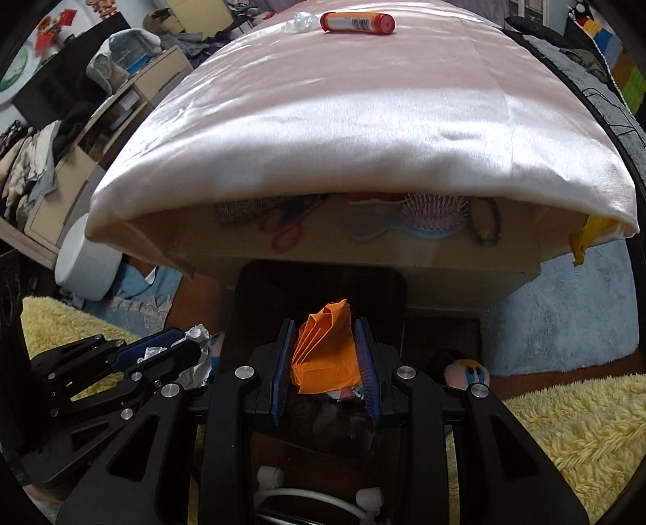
How big is the depth gap between the spot at [404, 80] and the spot at [487, 433]? Answer in a sentence.
Answer:
Subtracting the depth of the spot at [487, 433] from that of the spot at [404, 80] gives 7.1 cm.
how far away is the spot at [422, 287] from the camera in this shot
Answer in a sentence.
Answer:
The range from the camera to the spot at [422, 287] is 29.1 cm.
Depth estimate for the spot at [311, 365], please. Answer in a sentence.
Answer:
The z-distance from the camera to the spot at [311, 365] is 9.8 cm.
Range to the spot at [338, 477]? Answer in a sentence.
Answer:
The range from the camera to the spot at [338, 477] is 34.3 cm.
Order the spot at [313, 156] and the spot at [146, 304] by distance to the camera: which is closest? Answer in a sentence.
Answer:
Looking at the spot at [313, 156] and the spot at [146, 304], what sits nearer the lens is the spot at [313, 156].
